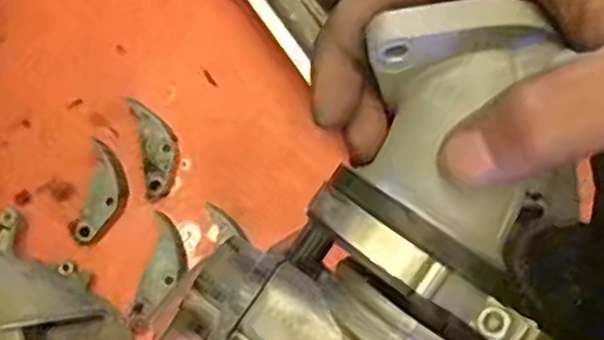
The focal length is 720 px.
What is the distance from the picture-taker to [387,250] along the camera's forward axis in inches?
7.07

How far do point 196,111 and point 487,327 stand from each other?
1.590 feet

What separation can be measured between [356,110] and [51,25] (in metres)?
0.531

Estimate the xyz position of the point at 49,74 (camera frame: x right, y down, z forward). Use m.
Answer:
(-0.229, -0.087, 0.641)

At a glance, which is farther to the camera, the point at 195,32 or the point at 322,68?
the point at 195,32

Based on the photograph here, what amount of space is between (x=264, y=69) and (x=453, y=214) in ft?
1.541

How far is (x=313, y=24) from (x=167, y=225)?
0.220 m

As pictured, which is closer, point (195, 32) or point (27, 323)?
point (27, 323)

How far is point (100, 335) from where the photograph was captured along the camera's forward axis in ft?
1.851

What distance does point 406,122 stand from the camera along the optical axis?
0.206 m

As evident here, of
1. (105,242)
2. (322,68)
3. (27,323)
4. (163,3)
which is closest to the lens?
(322,68)

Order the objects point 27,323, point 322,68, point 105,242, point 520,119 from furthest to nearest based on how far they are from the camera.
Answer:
point 105,242
point 27,323
point 322,68
point 520,119

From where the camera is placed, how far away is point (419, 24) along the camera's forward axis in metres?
0.187

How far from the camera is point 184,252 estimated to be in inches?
23.41

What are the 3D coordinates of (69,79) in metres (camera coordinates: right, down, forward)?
(-0.210, -0.081, 0.639)

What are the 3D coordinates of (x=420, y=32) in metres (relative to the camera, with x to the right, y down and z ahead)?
(0.030, -0.035, 0.186)

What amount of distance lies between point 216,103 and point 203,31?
7.1cm

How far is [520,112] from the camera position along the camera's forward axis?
0.524ft

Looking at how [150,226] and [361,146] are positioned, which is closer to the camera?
[361,146]

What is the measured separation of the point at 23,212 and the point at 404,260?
0.499 metres

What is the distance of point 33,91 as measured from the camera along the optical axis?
63.7cm

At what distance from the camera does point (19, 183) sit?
0.612m

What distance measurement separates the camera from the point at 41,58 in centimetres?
64.6
